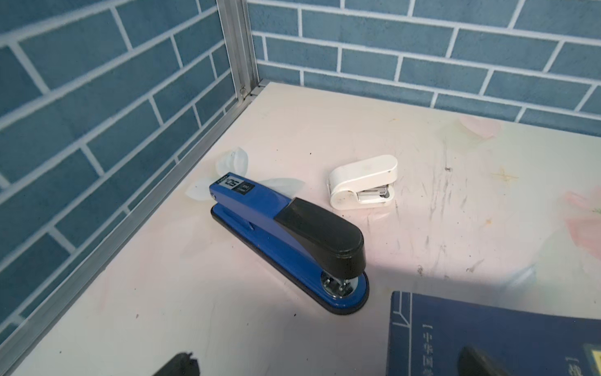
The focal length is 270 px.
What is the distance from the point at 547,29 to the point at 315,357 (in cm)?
42.6

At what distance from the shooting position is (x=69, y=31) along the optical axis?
251mm

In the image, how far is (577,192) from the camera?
0.257m

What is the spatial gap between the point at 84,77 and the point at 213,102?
0.606 ft

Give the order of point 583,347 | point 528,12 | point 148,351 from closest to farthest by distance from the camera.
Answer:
point 583,347
point 148,351
point 528,12

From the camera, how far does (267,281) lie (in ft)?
0.712

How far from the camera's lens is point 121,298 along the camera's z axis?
21.7cm

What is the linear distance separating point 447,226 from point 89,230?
35.0 centimetres

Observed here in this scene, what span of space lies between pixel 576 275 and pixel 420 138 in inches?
7.66

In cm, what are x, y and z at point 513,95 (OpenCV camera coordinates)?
(30.1, -12.2, 36.4)

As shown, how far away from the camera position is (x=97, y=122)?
28.6 centimetres

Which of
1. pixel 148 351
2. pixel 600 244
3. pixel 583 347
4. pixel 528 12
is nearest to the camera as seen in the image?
pixel 583 347

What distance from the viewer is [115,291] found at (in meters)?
0.222

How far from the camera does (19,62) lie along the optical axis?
226mm

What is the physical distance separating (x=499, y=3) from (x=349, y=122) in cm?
22.1

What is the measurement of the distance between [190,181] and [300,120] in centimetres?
15.3

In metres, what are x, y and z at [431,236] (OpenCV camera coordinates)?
(0.117, 0.041, 0.233)

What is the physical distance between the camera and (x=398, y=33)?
378 mm

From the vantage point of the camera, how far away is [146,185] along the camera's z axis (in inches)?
13.88

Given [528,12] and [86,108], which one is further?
[528,12]

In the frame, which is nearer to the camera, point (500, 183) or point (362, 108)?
point (500, 183)

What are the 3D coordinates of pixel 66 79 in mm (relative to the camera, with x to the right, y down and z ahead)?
(-195, -86, 256)

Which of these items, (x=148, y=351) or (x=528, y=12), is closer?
(x=148, y=351)
